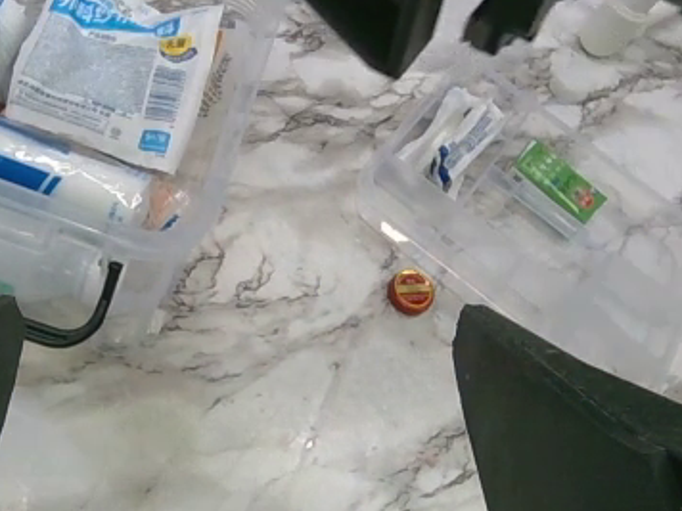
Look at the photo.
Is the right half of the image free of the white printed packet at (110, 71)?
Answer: yes
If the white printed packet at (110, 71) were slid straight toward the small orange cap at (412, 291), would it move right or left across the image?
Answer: right
